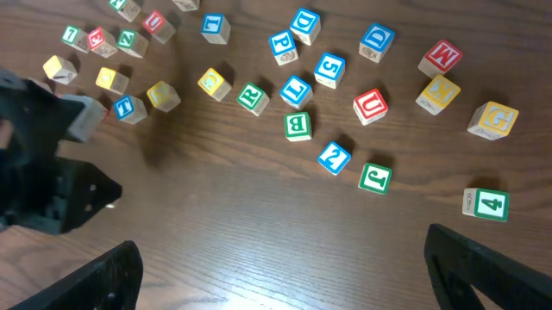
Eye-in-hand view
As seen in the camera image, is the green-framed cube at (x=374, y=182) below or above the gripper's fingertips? Above.
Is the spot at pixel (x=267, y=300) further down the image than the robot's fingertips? Yes.
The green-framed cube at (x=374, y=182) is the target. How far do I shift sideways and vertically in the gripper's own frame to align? Right 11.4 cm, down 9.1 cm.
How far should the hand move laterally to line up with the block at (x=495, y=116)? Right 23.7 cm.
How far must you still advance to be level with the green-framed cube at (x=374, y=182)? About 20.5 cm.
